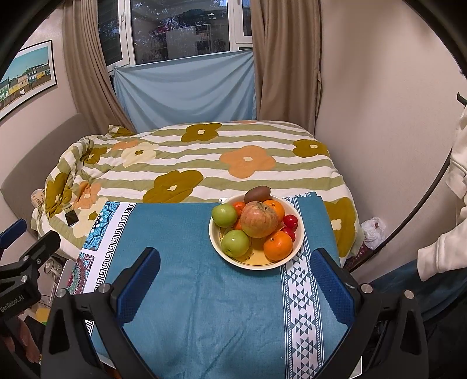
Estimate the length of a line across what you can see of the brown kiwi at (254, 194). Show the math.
True size: about 5.9 cm
Edge pixels: (244, 195), (270, 193)
Size in pixels = sqrt((270 - 244)^2 + (195 - 193)^2) = 26 px
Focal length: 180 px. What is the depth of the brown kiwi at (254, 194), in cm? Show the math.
Depth = focal length * true size / size in pixels = 180 * 5.9 / 26 = 40.8 cm
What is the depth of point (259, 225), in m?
0.305
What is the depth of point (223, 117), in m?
1.514
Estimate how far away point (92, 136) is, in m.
1.144
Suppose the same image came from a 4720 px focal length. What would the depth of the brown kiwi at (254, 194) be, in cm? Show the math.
Depth = focal length * true size / size in pixels = 4720 * 5.9 / 26 = 1071.1 cm
